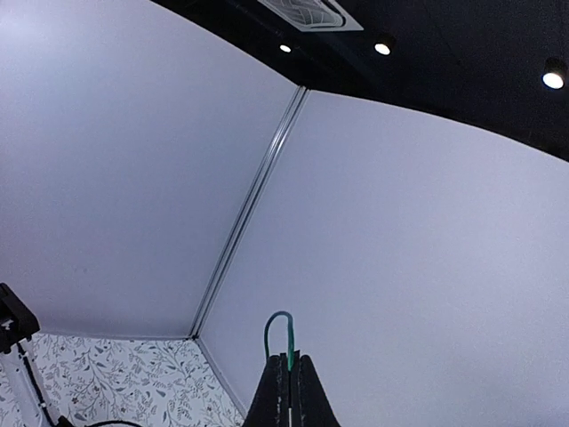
Looking through the camera, point (437, 192) is about 54.8 cm away.
Seen from the camera, point (475, 47) lies at a depth of 247.8 cm.
When point (420, 68) and point (430, 384) are compared by camera distance, the farther is point (420, 68).
Along the camera's viewing axis, point (463, 138) is 52.1 cm out.
